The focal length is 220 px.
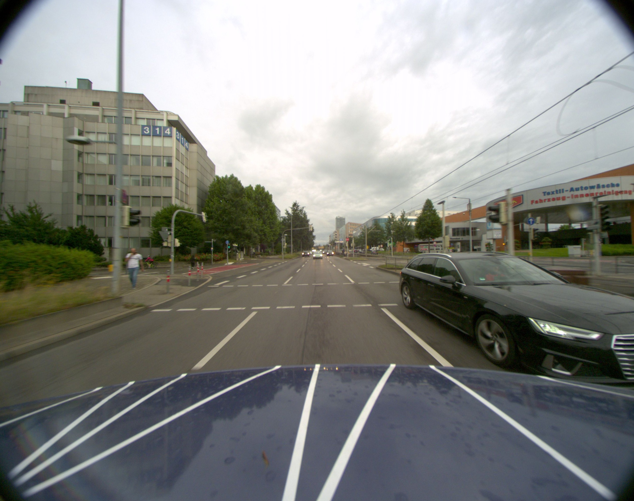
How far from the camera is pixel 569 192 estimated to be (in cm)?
4867

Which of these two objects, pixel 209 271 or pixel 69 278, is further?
pixel 209 271

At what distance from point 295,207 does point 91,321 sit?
5467 centimetres

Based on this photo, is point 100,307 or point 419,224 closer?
point 100,307

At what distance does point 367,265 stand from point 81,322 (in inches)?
777

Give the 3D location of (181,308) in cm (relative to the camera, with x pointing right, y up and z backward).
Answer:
(-431, -176, -700)

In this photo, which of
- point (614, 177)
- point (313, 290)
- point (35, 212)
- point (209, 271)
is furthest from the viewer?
point (614, 177)

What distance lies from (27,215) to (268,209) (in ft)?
110

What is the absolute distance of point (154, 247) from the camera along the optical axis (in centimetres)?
3560

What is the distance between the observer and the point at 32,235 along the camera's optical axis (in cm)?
2820

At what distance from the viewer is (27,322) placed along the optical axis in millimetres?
4245

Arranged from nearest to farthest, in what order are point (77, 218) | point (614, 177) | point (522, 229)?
1. point (77, 218)
2. point (614, 177)
3. point (522, 229)

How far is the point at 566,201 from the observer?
48942 mm

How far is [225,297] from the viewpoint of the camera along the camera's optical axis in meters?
8.57

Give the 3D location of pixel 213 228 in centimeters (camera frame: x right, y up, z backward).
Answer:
(-1989, 457, -4211)

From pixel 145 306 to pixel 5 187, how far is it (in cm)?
5052

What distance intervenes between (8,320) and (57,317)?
62cm

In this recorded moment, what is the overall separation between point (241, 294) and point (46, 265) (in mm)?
9813

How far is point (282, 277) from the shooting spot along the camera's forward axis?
47.9ft

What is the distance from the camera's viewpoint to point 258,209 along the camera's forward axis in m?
46.8

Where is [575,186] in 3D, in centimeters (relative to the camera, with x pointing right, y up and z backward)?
(5557, 1425, -4808)

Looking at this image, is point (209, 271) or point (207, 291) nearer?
point (207, 291)

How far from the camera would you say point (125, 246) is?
3536cm
